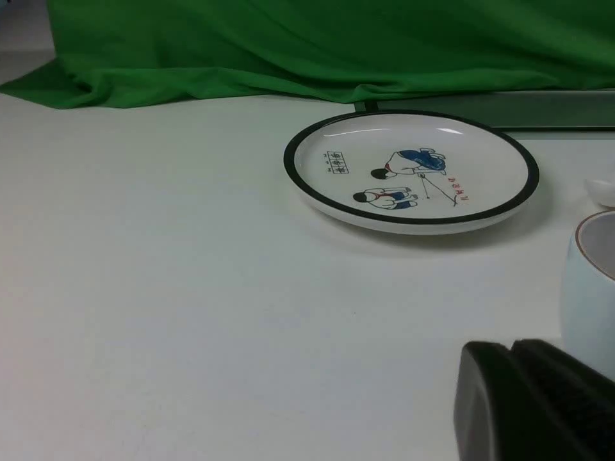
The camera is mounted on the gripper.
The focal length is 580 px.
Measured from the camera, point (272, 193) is 45.6 centimetres away.
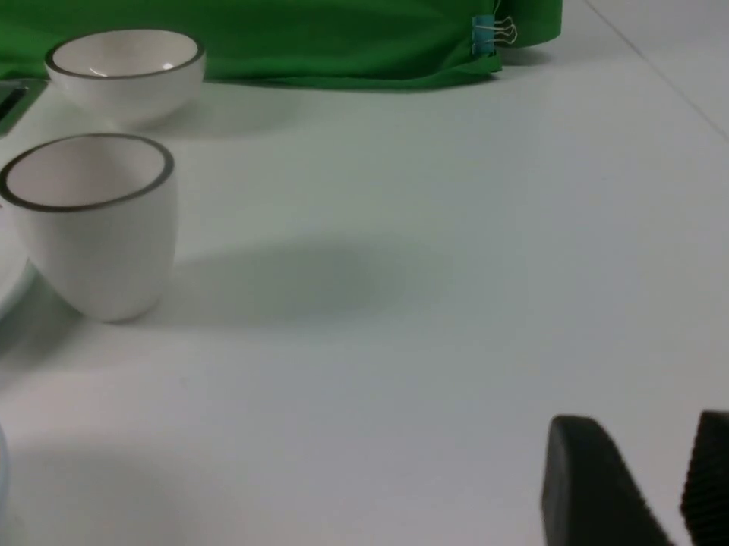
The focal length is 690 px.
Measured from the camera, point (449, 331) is 36.1 centimetres away.
